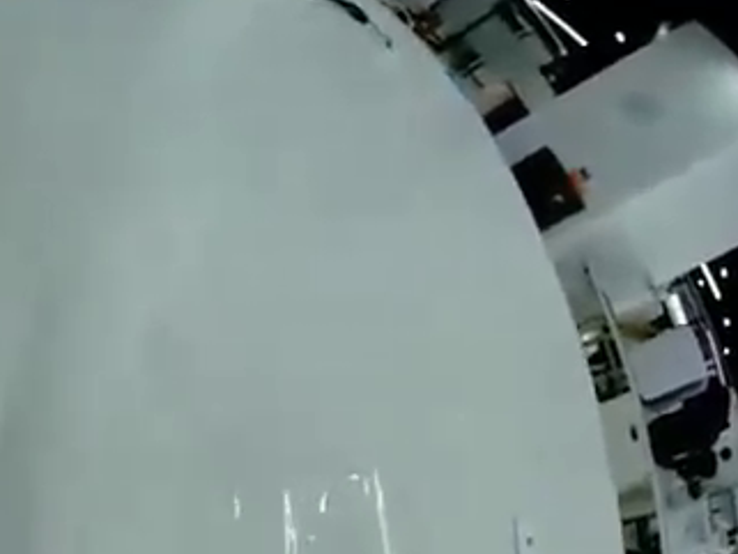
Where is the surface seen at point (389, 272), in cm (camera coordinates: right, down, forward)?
(1.7, -0.4, 40.5)

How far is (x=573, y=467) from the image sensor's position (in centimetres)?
61.5

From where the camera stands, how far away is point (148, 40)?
12.51 inches

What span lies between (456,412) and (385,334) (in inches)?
3.87

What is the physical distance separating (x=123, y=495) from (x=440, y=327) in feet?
1.072

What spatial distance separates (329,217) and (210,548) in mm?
261

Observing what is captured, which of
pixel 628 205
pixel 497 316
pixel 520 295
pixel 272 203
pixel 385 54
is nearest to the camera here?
pixel 272 203

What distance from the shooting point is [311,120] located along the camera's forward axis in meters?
0.446

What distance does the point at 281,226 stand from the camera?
0.316 metres

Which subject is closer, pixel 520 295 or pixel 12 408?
pixel 12 408

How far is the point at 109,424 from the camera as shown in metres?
0.159

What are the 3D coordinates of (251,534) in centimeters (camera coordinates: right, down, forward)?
(-4.7, 11.1, 18.3)

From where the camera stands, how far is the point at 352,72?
0.653 metres

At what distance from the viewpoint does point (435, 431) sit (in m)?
0.345

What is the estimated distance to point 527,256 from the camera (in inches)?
37.11

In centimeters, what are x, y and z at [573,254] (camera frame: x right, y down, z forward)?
(119.5, -17.8, 265.8)

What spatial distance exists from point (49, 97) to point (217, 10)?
0.292m

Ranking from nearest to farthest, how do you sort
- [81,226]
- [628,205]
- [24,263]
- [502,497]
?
[24,263] < [81,226] < [502,497] < [628,205]

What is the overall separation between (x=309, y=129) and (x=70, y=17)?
0.229 m

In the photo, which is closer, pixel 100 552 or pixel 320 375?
pixel 100 552

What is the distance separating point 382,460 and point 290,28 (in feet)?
1.752

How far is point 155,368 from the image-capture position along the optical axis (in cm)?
18.8

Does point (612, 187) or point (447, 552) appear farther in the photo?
point (612, 187)
